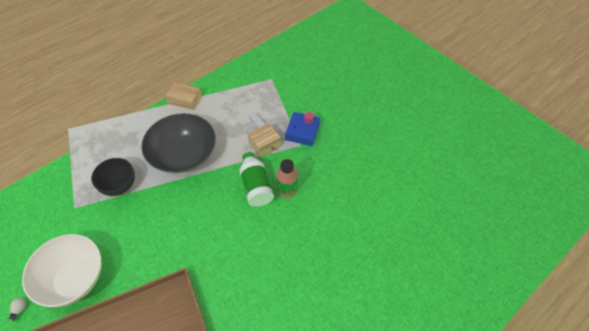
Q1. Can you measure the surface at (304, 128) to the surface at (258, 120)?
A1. 0.12 metres

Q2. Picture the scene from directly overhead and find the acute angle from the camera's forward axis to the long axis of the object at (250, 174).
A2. 18 degrees

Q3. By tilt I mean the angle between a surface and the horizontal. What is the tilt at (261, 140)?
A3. 1 degree

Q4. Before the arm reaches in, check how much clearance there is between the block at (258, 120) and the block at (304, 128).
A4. 0.06 metres

